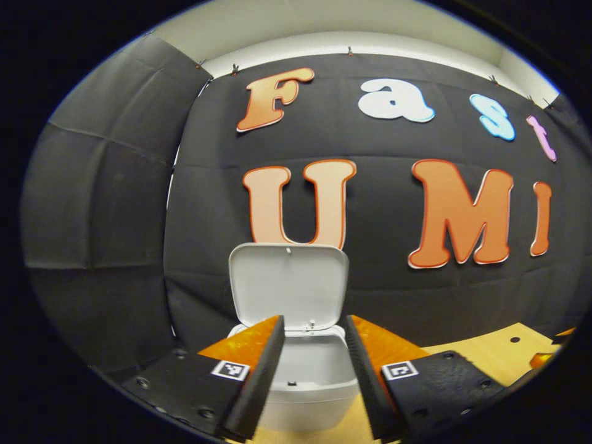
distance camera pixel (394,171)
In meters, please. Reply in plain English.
The distance from the camera to pixel (394,171) is 0.468 meters.

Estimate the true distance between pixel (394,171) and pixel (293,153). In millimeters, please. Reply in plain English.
A straight line from pixel (394,171) to pixel (293,153) would be 303 millimeters long.

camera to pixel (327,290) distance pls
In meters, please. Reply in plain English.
Looking through the camera, pixel (327,290) is about 0.360 meters away.

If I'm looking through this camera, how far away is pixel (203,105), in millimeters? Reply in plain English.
The distance from the camera to pixel (203,105) is 686 millimeters.

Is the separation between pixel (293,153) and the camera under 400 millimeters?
no

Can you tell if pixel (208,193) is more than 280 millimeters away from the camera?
yes

